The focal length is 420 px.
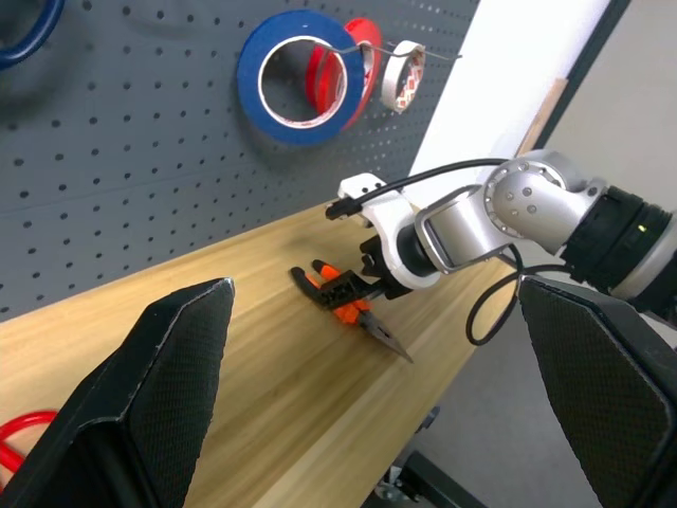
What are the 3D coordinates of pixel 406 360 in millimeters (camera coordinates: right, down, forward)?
(70, 105, 416)

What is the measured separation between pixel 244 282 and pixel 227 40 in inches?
8.77

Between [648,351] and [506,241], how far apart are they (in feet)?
0.817

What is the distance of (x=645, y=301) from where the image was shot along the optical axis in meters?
0.254

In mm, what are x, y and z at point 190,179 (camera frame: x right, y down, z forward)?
(-144, -75, 412)

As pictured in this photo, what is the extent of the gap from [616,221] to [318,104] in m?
0.298

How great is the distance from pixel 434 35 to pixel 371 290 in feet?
1.349

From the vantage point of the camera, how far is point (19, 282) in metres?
0.336

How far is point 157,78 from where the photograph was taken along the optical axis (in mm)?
321

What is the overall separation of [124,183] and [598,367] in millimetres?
374

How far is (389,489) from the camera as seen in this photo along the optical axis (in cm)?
92.0

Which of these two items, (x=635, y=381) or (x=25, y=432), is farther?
(x=25, y=432)

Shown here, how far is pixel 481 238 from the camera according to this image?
11.89 inches

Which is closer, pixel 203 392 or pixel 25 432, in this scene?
pixel 203 392

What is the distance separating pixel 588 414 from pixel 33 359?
36.0cm

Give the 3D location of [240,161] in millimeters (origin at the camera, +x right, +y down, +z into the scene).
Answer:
(-103, -101, 448)

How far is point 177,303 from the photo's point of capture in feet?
0.255

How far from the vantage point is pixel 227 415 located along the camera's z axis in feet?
1.046

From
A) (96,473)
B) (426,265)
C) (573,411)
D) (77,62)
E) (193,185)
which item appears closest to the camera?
(96,473)

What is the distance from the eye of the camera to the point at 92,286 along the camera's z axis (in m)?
0.384

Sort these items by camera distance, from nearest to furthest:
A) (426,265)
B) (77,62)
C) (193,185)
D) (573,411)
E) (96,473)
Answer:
1. (96,473)
2. (573,411)
3. (77,62)
4. (426,265)
5. (193,185)

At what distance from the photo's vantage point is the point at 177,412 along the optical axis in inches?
2.80

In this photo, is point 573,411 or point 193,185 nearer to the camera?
point 573,411
